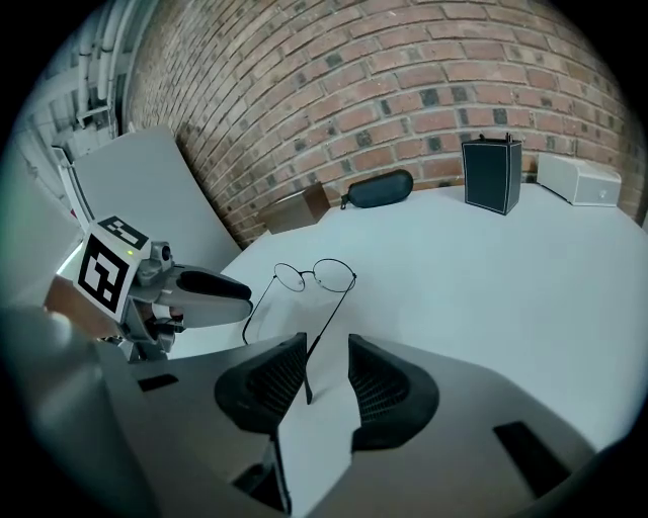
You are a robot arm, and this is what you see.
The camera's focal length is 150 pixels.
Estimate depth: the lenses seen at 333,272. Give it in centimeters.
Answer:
24
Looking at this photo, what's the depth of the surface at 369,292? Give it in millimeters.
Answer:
183
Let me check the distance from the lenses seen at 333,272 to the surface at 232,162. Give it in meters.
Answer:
0.66
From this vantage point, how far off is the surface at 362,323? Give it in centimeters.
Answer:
16
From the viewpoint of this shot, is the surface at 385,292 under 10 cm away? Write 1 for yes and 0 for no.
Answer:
0
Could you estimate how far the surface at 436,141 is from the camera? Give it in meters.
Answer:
0.27
